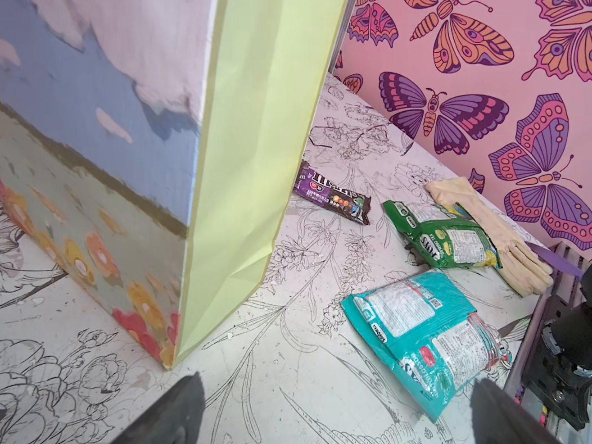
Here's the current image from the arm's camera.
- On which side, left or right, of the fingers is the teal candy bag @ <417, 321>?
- Right
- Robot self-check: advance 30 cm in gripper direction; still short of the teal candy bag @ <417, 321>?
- No
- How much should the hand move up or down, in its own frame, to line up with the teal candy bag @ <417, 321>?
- Down 14.1 cm
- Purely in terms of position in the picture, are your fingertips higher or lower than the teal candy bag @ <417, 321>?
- Lower
